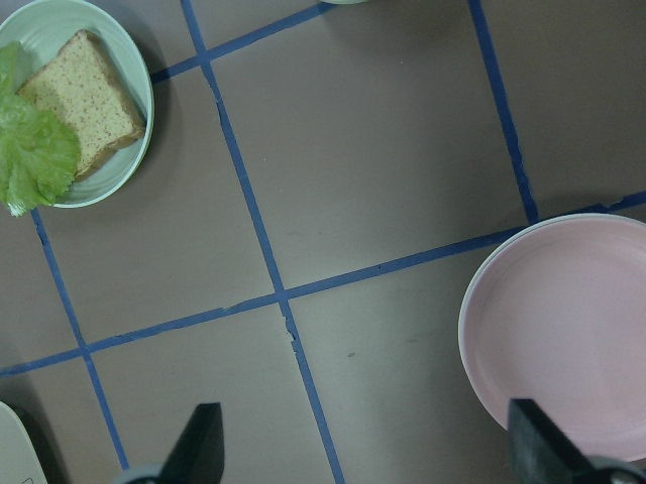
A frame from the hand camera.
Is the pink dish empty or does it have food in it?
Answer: It looks empty
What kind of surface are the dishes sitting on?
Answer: They are on a flat, brownish-grey surface marked with a grid of blue lines.
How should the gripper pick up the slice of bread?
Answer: Gently, without squashing it
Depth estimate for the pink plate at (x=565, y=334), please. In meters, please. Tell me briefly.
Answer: Looks like 0.406 metres.
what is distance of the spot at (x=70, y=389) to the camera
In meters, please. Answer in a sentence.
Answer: It's 0.533 metres away.
